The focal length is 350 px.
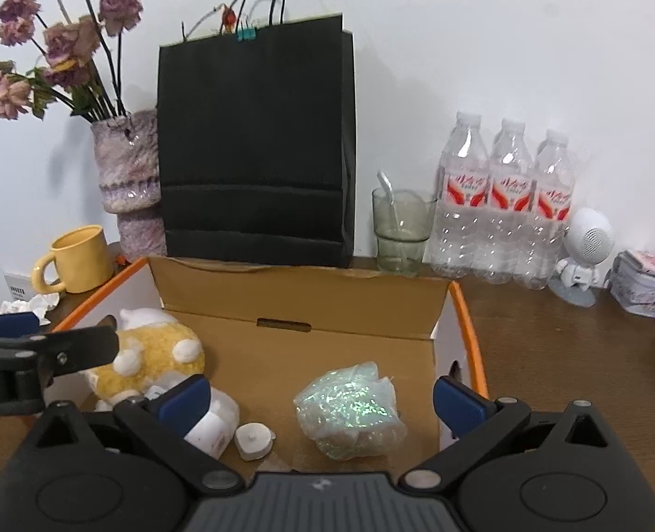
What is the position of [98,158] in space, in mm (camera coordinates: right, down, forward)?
(-342, -171, 418)

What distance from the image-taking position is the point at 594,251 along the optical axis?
14.59 inches

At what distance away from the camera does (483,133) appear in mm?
414

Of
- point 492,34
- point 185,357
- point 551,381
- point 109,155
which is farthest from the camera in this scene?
point 109,155

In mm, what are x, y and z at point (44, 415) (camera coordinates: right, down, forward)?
(-76, 38, 62)

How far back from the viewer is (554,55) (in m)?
0.332

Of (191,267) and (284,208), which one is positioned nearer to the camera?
(191,267)

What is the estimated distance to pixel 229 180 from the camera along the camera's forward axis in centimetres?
40.6

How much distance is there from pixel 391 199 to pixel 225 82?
268mm

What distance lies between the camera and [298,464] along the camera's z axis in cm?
21.2

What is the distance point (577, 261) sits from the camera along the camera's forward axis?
40.2 cm

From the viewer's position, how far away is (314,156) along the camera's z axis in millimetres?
367

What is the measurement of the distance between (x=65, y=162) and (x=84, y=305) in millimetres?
559

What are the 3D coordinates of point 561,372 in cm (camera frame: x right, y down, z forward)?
(24.3, 10.4, 28.3)

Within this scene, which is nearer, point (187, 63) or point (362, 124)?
point (187, 63)

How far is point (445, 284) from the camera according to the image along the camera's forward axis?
0.303 m

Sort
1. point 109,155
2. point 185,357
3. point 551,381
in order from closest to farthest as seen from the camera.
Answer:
1. point 185,357
2. point 551,381
3. point 109,155

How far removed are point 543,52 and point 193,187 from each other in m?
0.515

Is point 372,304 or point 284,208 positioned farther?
point 284,208

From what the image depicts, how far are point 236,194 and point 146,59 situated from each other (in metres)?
0.339

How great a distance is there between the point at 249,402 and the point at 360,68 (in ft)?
1.399

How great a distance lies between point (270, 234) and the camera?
42.4 centimetres

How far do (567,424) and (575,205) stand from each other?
0.487 metres
